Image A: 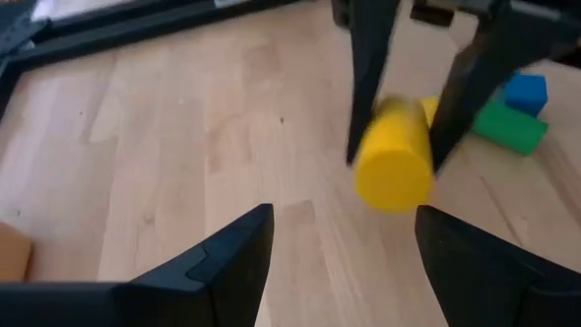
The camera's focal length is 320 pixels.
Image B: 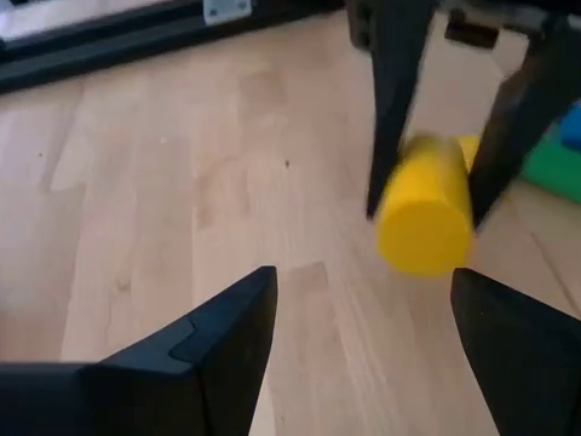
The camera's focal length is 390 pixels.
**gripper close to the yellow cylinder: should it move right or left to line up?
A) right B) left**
A

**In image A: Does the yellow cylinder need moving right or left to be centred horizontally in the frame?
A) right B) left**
B

